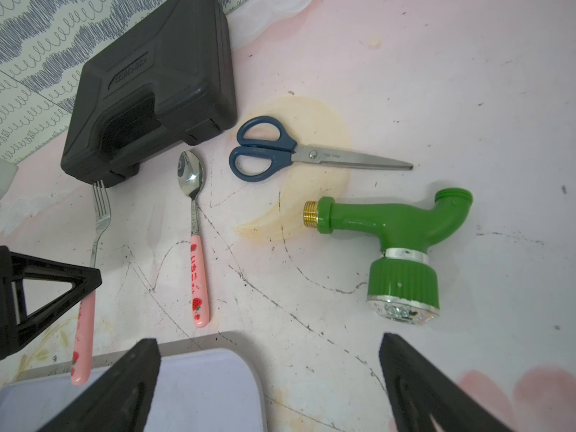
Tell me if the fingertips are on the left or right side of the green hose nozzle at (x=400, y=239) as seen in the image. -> Left
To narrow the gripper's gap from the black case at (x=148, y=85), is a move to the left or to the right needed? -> Left
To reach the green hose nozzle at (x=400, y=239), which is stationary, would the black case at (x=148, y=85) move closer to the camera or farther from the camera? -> Closer
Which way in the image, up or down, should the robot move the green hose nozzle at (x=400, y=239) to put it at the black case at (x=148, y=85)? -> Up
